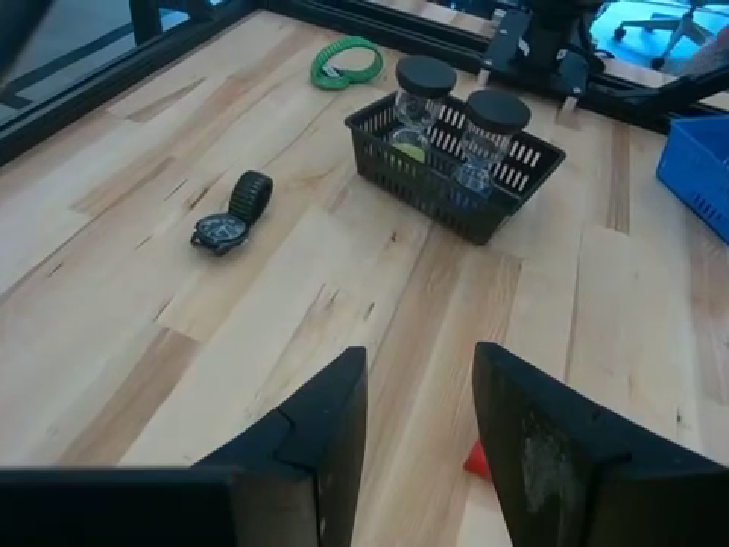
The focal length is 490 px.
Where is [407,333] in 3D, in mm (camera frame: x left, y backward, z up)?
(-29, -331, -40)

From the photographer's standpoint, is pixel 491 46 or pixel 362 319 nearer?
pixel 362 319

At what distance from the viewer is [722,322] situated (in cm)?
37.5

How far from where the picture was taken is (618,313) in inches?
14.45

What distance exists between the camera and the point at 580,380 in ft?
1.06

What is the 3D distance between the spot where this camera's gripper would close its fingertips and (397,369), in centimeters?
20.7

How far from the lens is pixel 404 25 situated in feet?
2.11

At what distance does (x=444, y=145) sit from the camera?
46.8 cm

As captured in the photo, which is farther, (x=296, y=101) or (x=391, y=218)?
(x=296, y=101)

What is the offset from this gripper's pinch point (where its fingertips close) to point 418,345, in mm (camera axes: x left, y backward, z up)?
(-22, -216, -28)

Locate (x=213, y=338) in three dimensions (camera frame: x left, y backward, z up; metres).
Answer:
(0.094, -0.311, -0.041)

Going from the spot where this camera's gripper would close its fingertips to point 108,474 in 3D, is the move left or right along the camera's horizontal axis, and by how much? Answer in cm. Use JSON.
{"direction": "left", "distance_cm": 3.2}

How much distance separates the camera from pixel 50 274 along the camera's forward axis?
0.33m

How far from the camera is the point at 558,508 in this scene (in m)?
0.07

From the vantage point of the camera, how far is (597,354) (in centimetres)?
33.9

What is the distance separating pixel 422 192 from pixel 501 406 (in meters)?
0.32

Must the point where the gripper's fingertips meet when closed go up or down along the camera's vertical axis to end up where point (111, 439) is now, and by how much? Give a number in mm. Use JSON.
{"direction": "down", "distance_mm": 68}

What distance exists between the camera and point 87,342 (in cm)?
29.7

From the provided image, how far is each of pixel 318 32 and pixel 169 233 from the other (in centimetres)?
38.7

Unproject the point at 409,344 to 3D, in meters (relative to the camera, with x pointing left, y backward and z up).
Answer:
(-0.030, -0.325, -0.047)

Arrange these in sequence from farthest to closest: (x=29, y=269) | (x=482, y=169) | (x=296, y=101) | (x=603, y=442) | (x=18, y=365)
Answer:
(x=296, y=101) → (x=482, y=169) → (x=29, y=269) → (x=18, y=365) → (x=603, y=442)

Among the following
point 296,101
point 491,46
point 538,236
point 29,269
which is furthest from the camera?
point 491,46

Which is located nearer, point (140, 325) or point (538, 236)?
point (140, 325)

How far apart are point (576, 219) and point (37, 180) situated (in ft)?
1.47

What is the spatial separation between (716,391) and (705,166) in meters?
0.23

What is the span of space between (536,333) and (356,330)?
12.9 cm

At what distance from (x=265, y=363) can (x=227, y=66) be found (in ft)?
1.23
